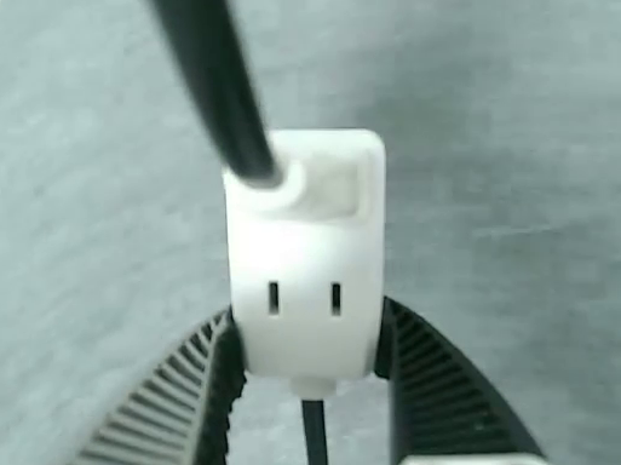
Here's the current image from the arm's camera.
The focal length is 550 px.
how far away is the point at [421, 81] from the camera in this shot ~22.4 centimeters
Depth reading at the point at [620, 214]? ~20.5 centimeters
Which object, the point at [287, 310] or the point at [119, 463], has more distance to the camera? the point at [287, 310]
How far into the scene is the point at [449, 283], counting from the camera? ~21.8 centimeters
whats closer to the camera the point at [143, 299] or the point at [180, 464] the point at [180, 464]
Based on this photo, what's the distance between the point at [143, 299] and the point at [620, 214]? ~20.5 centimeters
